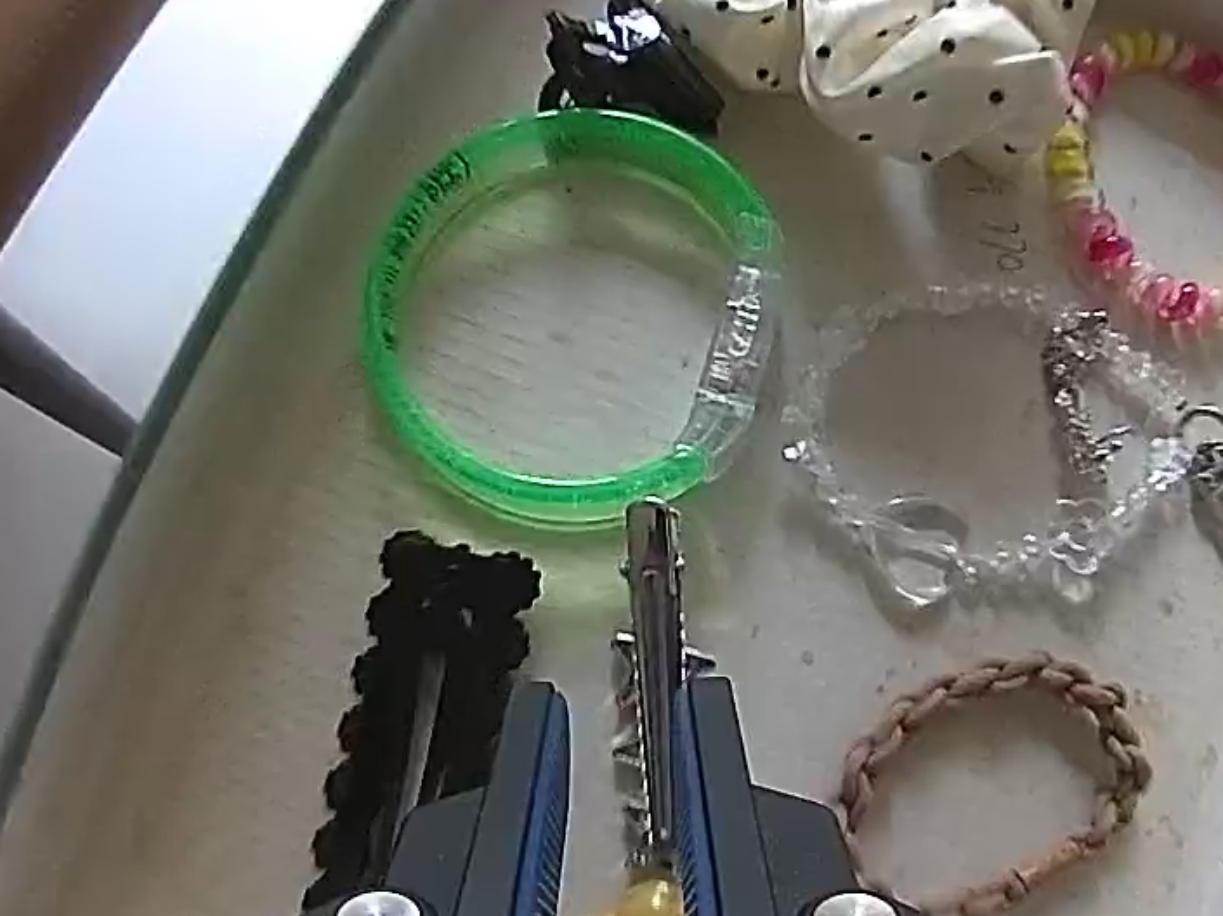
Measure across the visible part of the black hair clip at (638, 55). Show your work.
True span ≈ 3.0 cm
Edge pixels: (547, 40), (701, 66)
Span in pixels = √((701 - 547)² + (66 - 40)²) = 156 px
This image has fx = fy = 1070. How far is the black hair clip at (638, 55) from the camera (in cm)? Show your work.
Distance from the camera = focal length · true span / span in pixels = 1070 · 3.0 / 156 = 20.6 cm
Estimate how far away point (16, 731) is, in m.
0.15
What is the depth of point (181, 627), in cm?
17.9
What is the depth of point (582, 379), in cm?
19.6
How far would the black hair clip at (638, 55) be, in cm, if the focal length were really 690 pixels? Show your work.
Distance from the camera = focal length · true span / span in pixels = 690 · 3.0 / 156 = 13.3 cm
